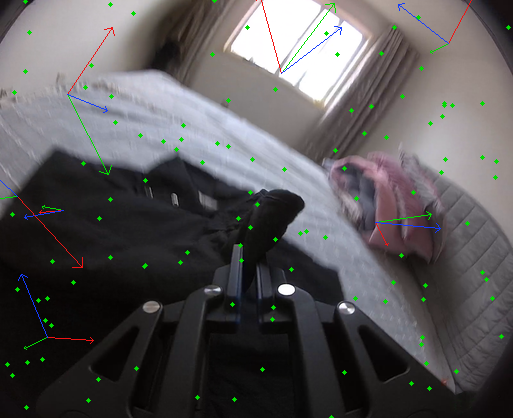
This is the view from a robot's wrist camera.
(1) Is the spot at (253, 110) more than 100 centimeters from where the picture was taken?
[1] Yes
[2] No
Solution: 1
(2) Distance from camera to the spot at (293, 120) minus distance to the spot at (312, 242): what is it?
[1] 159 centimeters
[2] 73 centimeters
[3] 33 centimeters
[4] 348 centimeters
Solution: 1
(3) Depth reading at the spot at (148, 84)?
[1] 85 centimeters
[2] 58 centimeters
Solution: 1
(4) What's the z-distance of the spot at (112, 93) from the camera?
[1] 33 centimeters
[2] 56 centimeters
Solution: 2
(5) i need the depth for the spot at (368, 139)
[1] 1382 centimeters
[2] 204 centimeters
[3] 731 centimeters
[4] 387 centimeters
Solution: 2
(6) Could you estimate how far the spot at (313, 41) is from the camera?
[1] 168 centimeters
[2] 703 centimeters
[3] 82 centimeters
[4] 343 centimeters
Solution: 1
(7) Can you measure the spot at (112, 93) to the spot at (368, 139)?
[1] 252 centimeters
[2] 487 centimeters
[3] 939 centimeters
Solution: 1
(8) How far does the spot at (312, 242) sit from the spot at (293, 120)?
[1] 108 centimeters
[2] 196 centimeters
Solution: 2
